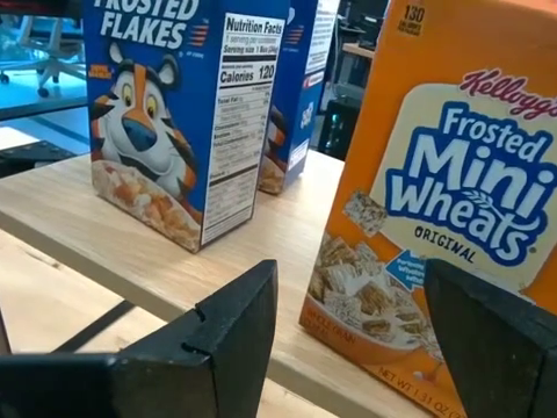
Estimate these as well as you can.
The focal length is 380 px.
gripper-frame offset to the blue box located at x=164, y=128? Answer in millimeters.
left: 74, then up: 33, then forward: 57
